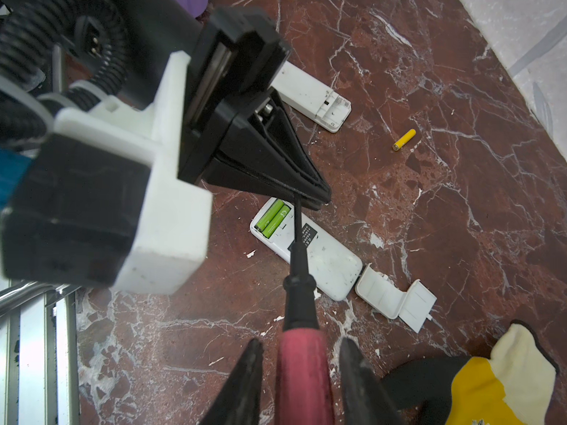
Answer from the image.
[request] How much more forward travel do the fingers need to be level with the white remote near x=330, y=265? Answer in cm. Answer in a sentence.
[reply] Only counting the approach direction, the white remote near x=330, y=265 is forward of the fingertip plane by 15.9cm.
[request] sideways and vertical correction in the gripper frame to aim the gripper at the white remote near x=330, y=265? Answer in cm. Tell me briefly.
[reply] You'd move 3.9cm to the right and 8.9cm down.
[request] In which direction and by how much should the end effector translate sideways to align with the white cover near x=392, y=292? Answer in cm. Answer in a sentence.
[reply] To line the gripper up with the white cover near x=392, y=292, it needs to move 11.6cm to the right.
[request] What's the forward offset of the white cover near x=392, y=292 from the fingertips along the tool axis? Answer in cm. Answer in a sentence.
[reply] The remaining forward travel before the fingers are even with the white cover near x=392, y=292 is 15.7cm.
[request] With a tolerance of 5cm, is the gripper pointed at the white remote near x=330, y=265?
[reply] no
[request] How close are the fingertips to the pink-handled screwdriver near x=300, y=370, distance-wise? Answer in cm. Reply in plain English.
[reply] Straight-line range from the fingertips to the pink-handled screwdriver near x=300, y=370: 1.3cm.
